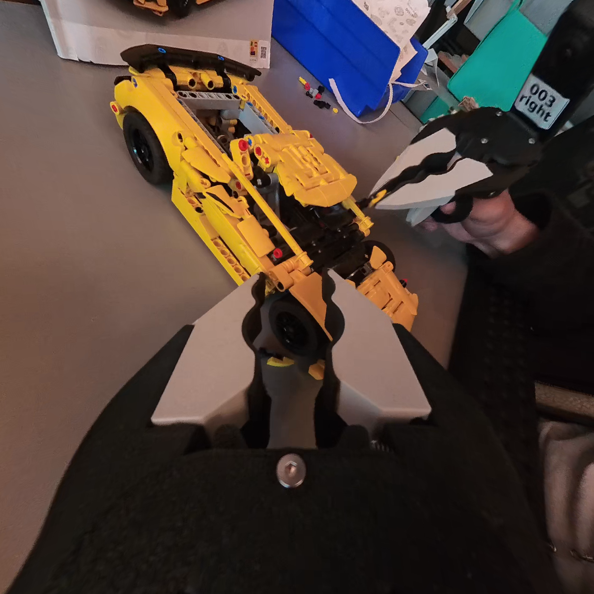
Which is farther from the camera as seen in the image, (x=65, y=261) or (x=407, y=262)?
(x=407, y=262)

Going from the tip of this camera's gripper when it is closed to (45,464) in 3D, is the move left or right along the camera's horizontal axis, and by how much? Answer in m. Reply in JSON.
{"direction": "left", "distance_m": 0.105}

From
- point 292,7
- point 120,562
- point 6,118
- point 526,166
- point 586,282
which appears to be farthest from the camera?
point 292,7

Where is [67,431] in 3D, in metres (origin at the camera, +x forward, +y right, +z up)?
(0.111, -0.102, -0.060)

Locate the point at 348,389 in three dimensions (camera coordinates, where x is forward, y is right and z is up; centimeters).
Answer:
(7.0, 1.4, -2.6)

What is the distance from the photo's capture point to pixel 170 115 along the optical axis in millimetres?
154

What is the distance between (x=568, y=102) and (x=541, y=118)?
0.073 ft

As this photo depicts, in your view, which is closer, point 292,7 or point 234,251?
point 234,251

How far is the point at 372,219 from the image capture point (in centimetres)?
30.8

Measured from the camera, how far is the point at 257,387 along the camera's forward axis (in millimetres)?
72

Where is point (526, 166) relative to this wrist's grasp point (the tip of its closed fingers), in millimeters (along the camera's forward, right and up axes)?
(65, 200, 99)

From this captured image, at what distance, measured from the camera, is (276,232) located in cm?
16.1

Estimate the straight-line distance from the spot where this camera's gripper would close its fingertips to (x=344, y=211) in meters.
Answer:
0.08

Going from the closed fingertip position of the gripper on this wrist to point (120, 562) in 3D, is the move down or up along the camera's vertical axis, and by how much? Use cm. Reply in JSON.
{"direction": "down", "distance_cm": 5.6}

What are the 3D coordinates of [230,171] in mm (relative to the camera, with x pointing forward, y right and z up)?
(155, -42, 78)

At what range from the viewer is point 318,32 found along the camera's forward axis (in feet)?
1.29

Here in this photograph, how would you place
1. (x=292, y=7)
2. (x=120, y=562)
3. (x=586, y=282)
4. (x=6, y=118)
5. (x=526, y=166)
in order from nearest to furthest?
1. (x=120, y=562)
2. (x=6, y=118)
3. (x=526, y=166)
4. (x=586, y=282)
5. (x=292, y=7)

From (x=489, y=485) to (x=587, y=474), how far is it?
33.6 cm

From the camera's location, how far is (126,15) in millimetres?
213

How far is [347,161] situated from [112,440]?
386 millimetres

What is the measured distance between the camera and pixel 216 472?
0.05 meters

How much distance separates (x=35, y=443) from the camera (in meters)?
0.10

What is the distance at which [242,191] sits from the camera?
15.8 cm

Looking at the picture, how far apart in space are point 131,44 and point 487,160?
1.103 feet

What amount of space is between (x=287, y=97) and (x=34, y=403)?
426 millimetres

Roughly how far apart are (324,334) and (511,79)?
140.1 cm
